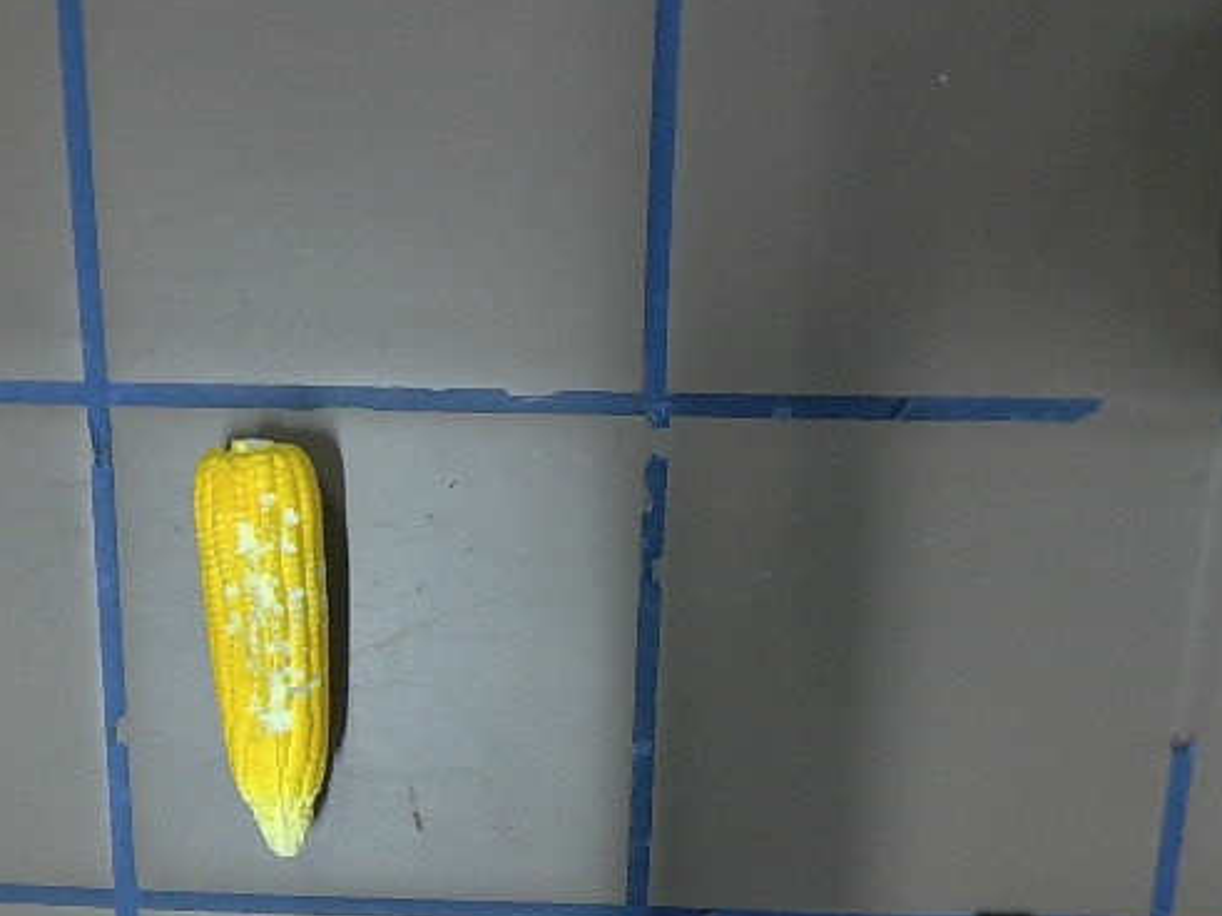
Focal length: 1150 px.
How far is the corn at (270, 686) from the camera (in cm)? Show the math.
Real span ≈ 18.3 cm
Edge pixels: (255, 438), (281, 858)
Apparent span = √((281 − 255)² + (858 − 438)²) = 421 px
Distance = focal length × real span ÷ apparent span = 1150 × 18.3 ÷ 421 = 50.0 cm
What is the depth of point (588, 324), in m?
0.48
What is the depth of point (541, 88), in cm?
46.0
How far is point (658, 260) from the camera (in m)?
0.47
